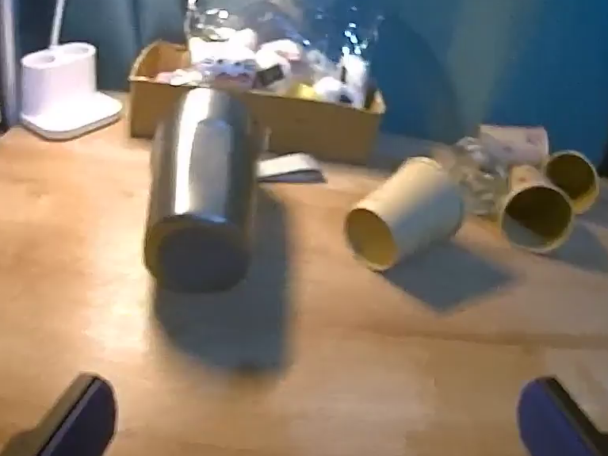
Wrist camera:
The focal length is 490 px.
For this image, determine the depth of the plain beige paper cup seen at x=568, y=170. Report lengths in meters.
approx. 0.515 meters
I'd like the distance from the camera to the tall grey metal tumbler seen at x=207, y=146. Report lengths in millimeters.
approx. 318 millimeters
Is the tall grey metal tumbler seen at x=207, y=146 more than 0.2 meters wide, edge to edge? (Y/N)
N
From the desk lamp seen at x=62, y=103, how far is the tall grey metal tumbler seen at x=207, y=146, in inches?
approx. 9.8 inches
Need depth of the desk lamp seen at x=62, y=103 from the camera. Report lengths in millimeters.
approx. 450 millimeters
